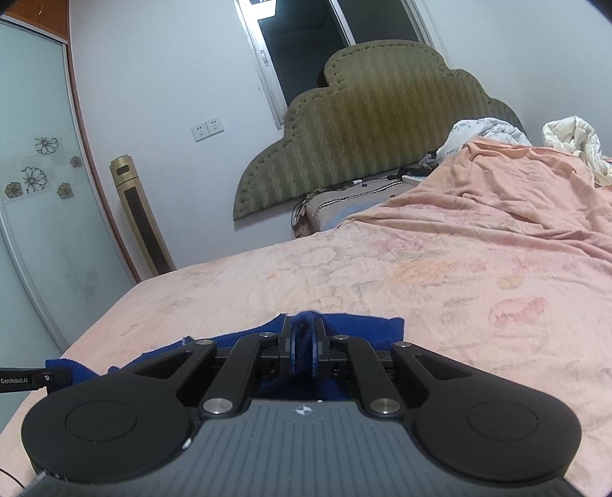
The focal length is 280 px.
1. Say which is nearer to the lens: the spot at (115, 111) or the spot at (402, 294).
the spot at (402, 294)
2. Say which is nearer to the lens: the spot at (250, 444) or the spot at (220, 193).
the spot at (250, 444)
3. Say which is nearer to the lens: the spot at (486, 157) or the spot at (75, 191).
the spot at (486, 157)
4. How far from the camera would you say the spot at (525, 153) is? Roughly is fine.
55 cm
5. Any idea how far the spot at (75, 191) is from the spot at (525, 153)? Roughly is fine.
193 cm
